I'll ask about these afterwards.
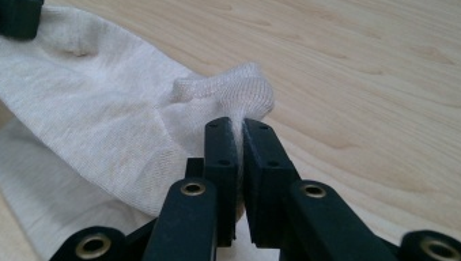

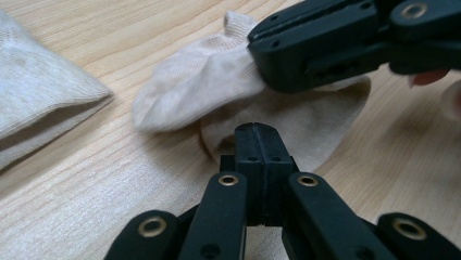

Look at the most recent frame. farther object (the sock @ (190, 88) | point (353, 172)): Point (353, 172)
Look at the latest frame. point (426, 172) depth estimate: 0.122 m
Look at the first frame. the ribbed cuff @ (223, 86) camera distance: 0.102 m
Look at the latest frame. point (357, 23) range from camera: 0.065 m
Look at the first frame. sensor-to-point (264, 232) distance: 0.078 m
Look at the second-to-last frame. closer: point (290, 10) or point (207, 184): Point (207, 184)
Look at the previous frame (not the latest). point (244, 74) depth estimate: 0.104 m
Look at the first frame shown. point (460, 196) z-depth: 0.189 m
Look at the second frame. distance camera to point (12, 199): 0.093 m
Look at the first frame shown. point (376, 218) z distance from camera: 0.174 m
